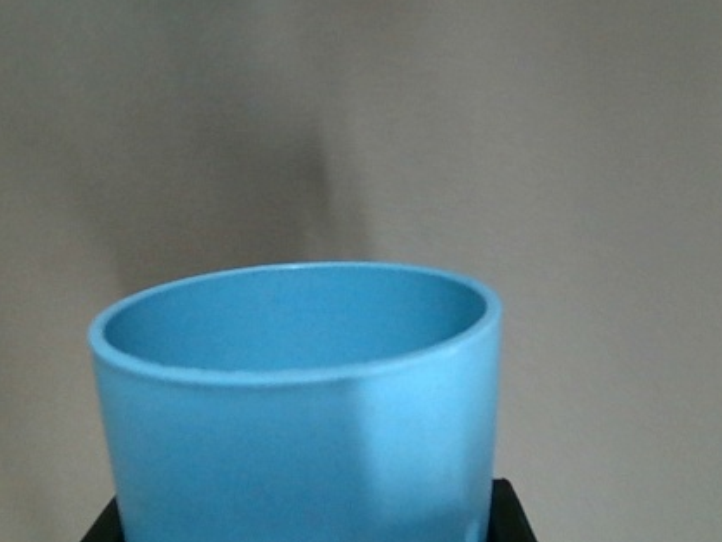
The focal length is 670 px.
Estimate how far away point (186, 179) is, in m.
0.237
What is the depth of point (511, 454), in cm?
26.0
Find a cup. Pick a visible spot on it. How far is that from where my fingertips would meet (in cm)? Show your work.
Where the fingertips would meet: at (318, 509), depth ~ 16.4 cm
Cup: at (298, 411), depth ~ 10.1 cm
Ahead = object depth - fingertip depth = 10.1 - 16.4 = -6.3 cm
Right of the fingertips ~ 0.1 cm
Down from the fingertips ~ -3.8 cm
Total distance = sqrt(ahead**2 + right**2 + down**2) = sqrt((-6.3)**2 + 0.1**2 + (-3.8)**2) = 7.4 cm
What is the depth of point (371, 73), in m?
0.243
